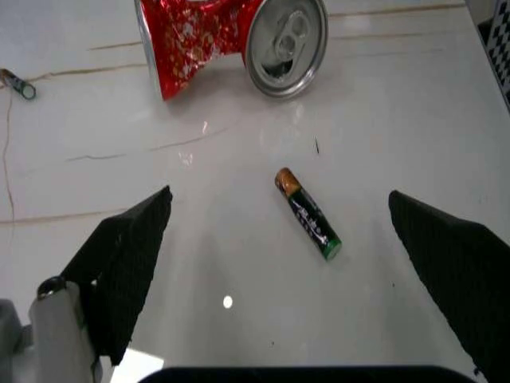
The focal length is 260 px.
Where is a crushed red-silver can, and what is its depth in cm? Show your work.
Position in the image: (230, 36)
Edges: (144, 50), (325, 50)
Apparent span = 325 - 144 = 181 px
Physical span ≈ 12.1 cm
Distance from the camera = focal length × physical span / apparent span = 260 × 12.1 / 181 = 17.4 cm
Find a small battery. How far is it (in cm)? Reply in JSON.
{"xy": [309, 213], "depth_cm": 13.3}
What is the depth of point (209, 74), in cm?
21.3
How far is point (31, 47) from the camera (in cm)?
27.2
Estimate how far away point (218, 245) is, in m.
0.137
